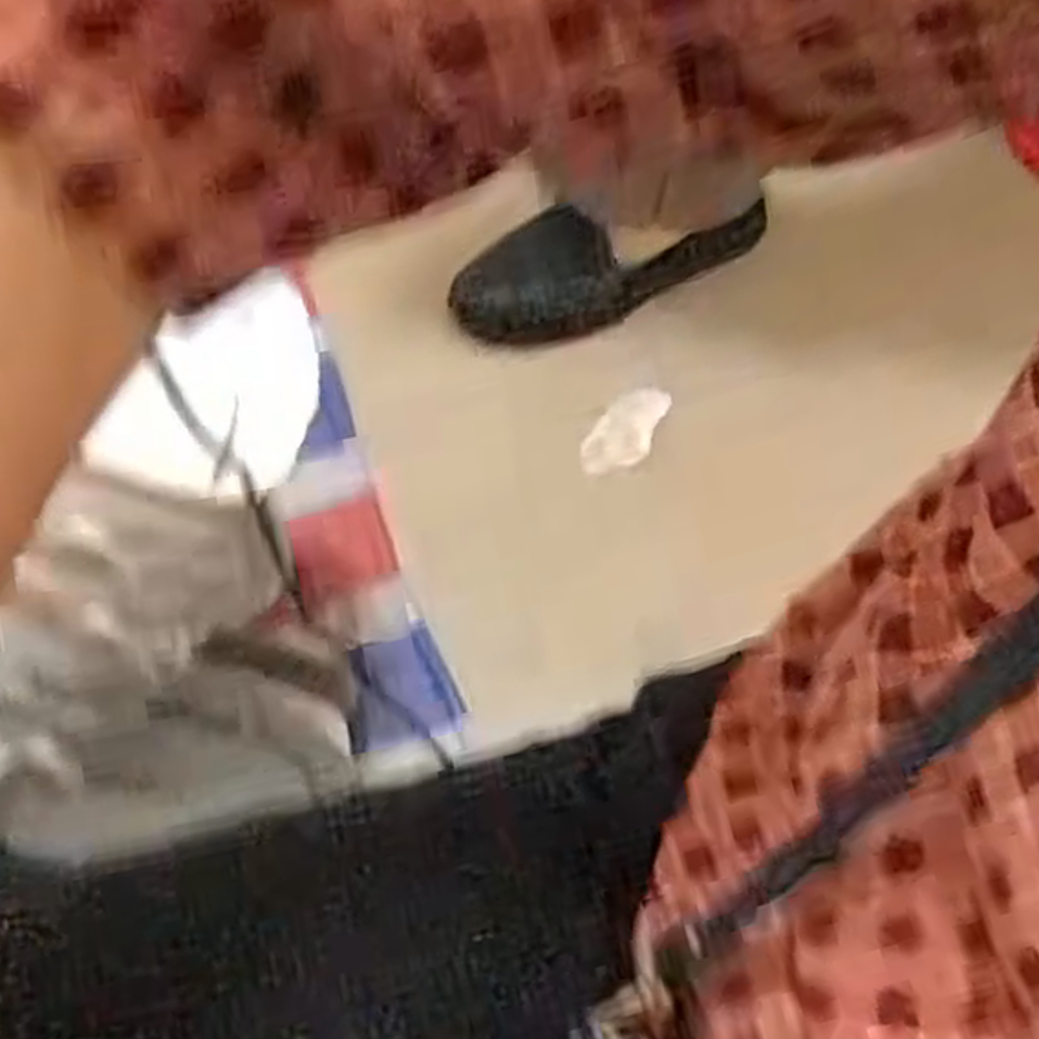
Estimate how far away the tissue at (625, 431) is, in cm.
98.9
